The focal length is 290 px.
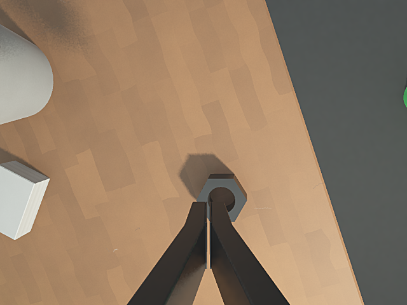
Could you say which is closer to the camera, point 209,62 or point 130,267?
point 209,62

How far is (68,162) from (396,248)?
2.953ft

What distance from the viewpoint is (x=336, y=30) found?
2.445 feet

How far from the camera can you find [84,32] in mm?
222

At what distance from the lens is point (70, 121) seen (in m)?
0.234

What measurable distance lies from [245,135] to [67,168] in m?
0.150

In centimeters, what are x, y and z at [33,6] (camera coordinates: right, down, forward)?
(-13.3, -11.4, 22.4)

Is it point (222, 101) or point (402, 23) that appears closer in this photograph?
point (222, 101)

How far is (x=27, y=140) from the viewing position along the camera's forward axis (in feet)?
0.793

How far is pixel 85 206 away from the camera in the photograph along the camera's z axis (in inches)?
9.58

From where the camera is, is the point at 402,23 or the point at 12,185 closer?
the point at 12,185

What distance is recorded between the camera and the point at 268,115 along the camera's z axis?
0.212m

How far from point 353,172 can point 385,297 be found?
0.382 m

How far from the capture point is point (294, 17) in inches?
29.69

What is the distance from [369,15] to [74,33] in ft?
2.526

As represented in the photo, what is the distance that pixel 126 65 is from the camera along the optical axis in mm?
221

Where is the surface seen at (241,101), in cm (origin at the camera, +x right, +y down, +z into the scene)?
(2.8, -3.8, 21.3)
